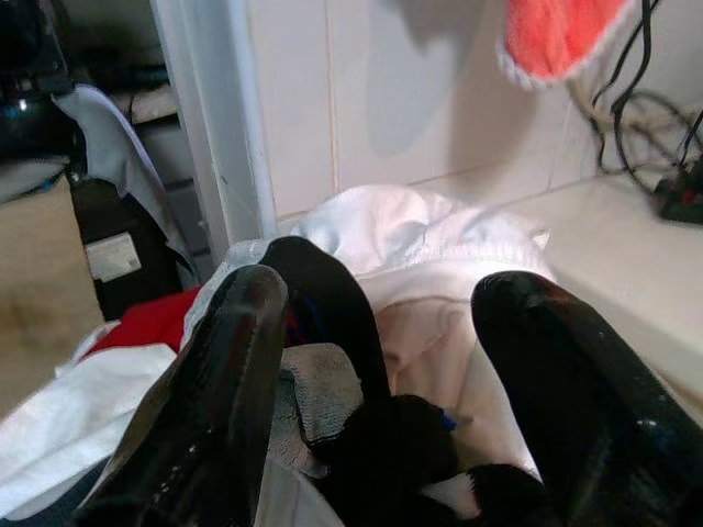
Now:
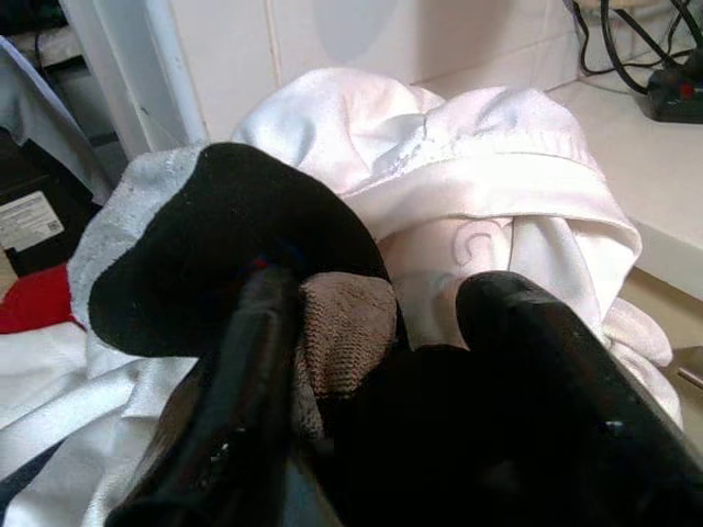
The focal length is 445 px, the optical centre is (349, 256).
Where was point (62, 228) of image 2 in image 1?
[139, 266]
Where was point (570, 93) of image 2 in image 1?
[586, 191]
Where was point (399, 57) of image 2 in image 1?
[432, 156]
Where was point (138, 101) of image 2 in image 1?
[220, 171]
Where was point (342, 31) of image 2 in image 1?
[387, 136]
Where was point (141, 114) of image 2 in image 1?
[220, 182]
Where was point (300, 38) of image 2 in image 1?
[354, 141]
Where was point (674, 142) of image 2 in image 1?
[678, 240]
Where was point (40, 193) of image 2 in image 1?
[128, 236]
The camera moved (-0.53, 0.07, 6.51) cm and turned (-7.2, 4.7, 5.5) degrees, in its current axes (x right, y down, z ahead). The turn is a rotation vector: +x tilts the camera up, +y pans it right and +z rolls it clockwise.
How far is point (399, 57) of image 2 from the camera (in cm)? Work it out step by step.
Match in image 1: (432, 156)
Lens distortion: small
Without the rotation = (432, 156) rotated by (7.2, -4.7, -5.5) degrees = (384, 91)
Parallax in y = 91 - 57 = 34 px
Pixels from centre = 91 - 256 = -165 px
Depth = (focal length * move down - pixels from centre * move ahead) / parallax = (445 * 0.07 - (-165) * 6.51) / 34 = (31.15 - (-1074.15)) / 34 = 1105.3 / 34 = 32.5 cm
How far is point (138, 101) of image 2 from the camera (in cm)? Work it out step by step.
Match in image 1: (220, 171)
Lens distortion: small
Without the rotation = (220, 171) rotated by (7.2, -4.7, -5.5) degrees = (164, 124)
Parallax in x = 164 - 138 = 26 px
Pixels from centre = 164 - 349 = -185 px
Depth = (focal length * move right - pixels from centre * move ahead) / parallax = (445 * (-0.53) - (-185) * 6.51) / 26 = (-235.85 - (-1204.35)) / 26 = 968.5 / 26 = 37.2 cm
